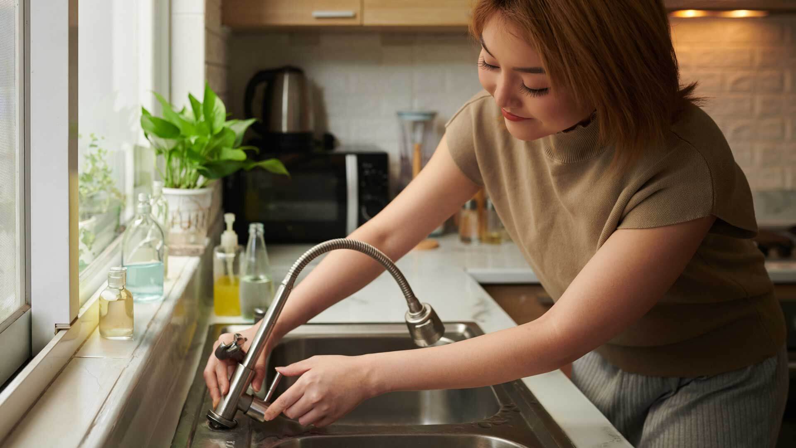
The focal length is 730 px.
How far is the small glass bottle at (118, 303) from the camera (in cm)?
98.6
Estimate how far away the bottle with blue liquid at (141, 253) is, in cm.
126.0
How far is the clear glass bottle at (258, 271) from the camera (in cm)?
151.8
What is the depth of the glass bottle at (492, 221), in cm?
252.0
